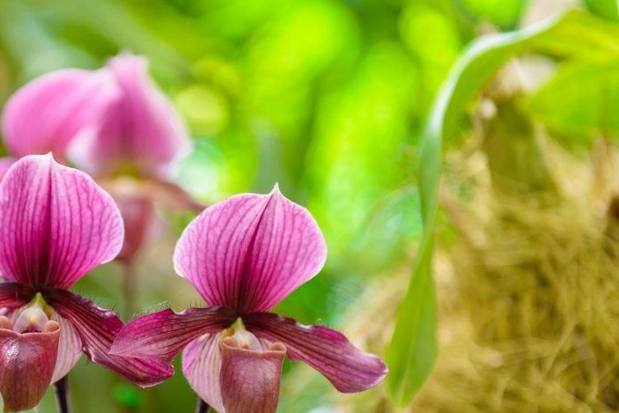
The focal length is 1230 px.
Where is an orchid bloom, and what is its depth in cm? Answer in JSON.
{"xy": [33, 285], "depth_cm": 41.7}
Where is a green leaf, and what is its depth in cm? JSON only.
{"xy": [438, 125], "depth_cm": 49.9}
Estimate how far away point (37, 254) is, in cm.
41.3
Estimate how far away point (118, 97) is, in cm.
56.8
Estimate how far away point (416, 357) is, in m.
0.486
